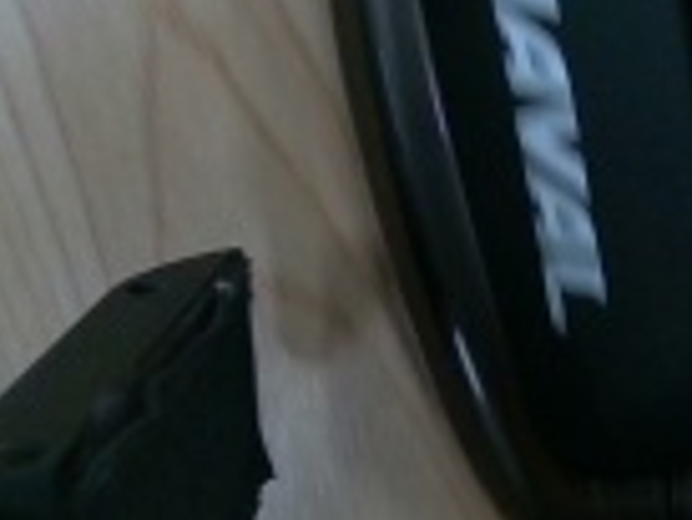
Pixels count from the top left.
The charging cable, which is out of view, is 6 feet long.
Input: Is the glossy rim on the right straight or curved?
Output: The glossy rim on the right is curved.
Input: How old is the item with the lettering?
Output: I can't tell its age from the photo.
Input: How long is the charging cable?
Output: The charging cable is 6 feet long.
Input: For the log: distance between the spot at pixel (548,441) and the spot at (578,103)? No need to be exact. Tell me briefly.
Output: The distance is about 0.03 m.
Input: From where this photo was taken, how far away is the spot at (578,103)? No need to be exact. Tell me briefly.
Output: Roughly 0.10 m from the viewpoint.
Input: Check whether the distance from the camera to the spot at pixel (169,93) exceeds 0.2 m.
Output: no
Input: The spot at pixel (633,68): more than 0.04 m from the lens or not?
Output: yes
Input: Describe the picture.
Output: A blurry close-up shows a dark, angular gripper-like part at the lower left and a black object with a glossy rim and pale lettering on the right, over a light wood-grain surface.
